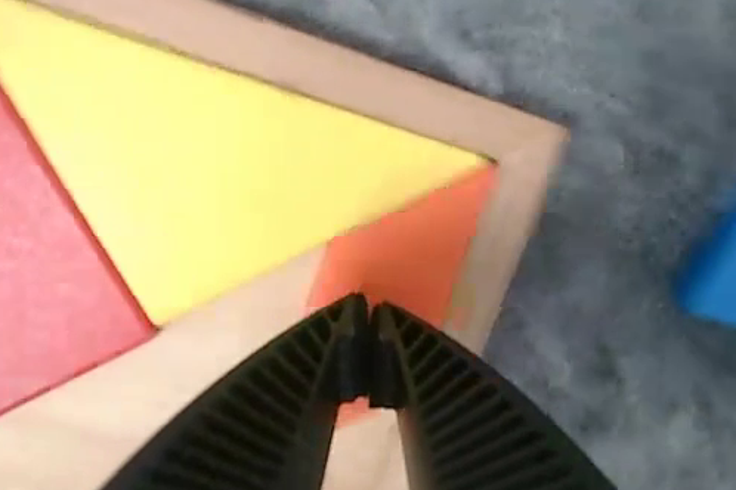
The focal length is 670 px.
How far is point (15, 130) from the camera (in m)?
0.127
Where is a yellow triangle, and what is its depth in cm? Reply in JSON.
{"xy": [206, 174], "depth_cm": 13.0}
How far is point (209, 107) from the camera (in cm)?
12.8
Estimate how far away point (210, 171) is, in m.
0.130
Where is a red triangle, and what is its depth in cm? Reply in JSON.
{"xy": [31, 304], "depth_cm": 13.4}
